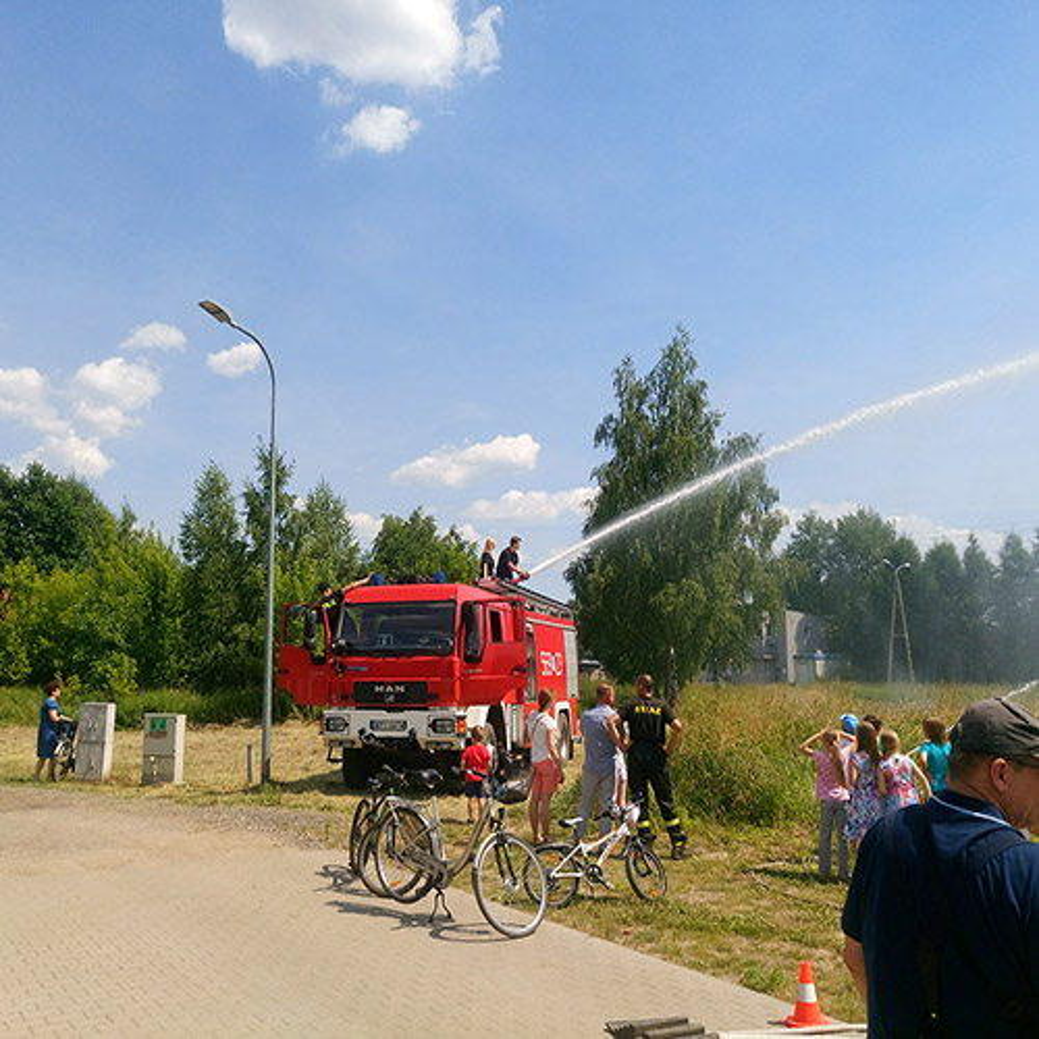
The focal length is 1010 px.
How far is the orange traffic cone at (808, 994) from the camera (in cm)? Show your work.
Endpoints: (801, 961), (821, 1026)
Actual size ≈ 37.8 cm
Size in the image = √((821 - 801)² + (1026 - 961)²) = 68 px
Distance = focal length · actual size / size in the image = 1010 · 37.8 / 68 = 561.4 cm
